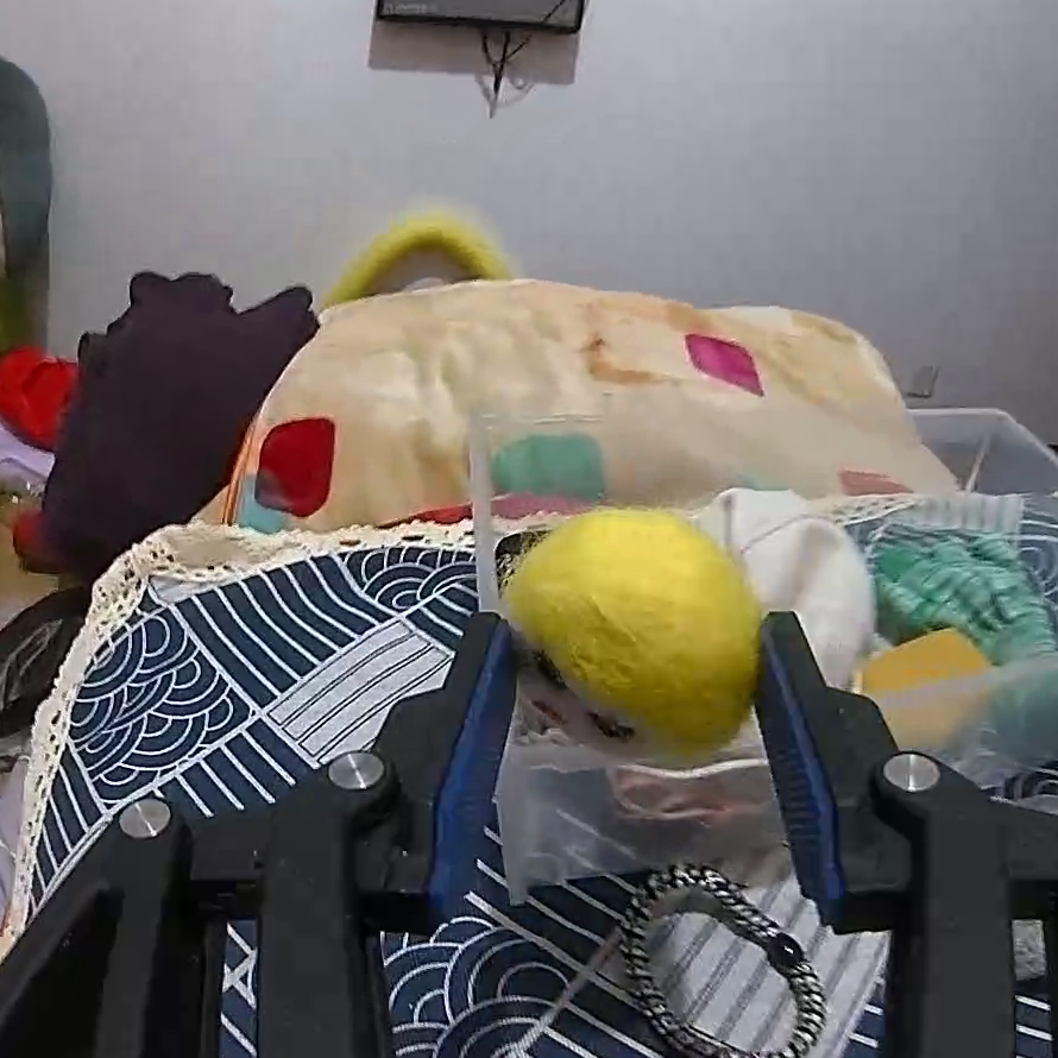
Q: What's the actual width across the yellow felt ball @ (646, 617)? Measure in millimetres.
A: About 42 millimetres.
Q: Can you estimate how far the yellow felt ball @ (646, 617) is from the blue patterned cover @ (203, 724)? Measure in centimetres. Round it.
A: approx 21 centimetres
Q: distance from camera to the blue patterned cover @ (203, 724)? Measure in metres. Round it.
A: The depth is 0.22 metres.
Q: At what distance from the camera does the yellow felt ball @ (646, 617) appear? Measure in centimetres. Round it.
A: Its depth is about 10 centimetres.
